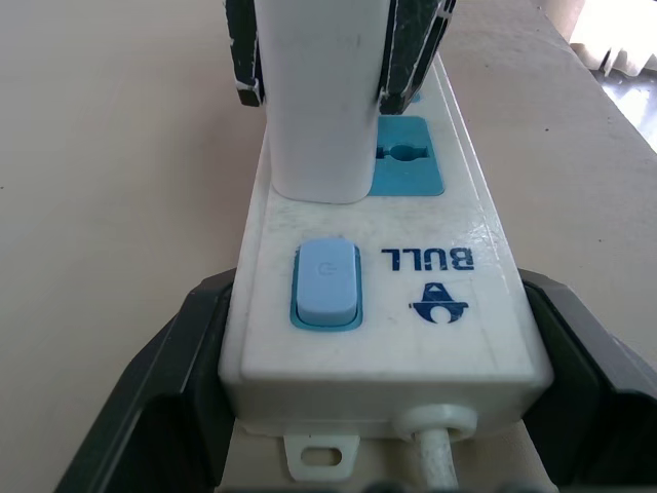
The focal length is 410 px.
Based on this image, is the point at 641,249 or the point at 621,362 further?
the point at 641,249

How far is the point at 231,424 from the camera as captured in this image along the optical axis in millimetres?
76

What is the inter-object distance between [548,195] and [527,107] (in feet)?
0.20

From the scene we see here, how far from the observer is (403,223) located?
0.09 m

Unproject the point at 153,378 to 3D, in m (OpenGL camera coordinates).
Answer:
(-0.027, -0.019, -0.061)

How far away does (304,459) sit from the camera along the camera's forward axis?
0.280 feet

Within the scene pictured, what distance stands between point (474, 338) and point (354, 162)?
4.3cm

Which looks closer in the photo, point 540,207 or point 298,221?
point 298,221

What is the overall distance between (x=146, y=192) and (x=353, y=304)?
0.338 ft

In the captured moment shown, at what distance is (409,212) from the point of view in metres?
0.09

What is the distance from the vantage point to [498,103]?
7.22 inches

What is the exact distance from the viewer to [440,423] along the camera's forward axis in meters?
0.07

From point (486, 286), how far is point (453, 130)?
2.12 inches

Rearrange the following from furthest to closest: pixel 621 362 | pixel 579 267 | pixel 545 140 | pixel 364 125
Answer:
pixel 545 140, pixel 579 267, pixel 364 125, pixel 621 362

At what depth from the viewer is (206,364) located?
65mm

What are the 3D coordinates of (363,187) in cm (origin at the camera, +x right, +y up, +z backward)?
(0.8, 1.4, -9.3)

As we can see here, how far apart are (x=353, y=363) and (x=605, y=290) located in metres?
0.09

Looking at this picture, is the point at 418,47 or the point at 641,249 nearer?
the point at 418,47

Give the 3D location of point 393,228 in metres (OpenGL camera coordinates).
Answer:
(0.014, 0.005, -0.089)

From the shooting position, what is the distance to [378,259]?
8.4 centimetres

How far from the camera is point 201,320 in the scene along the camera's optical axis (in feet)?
0.24

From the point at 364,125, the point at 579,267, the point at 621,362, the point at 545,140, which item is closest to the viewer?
the point at 621,362
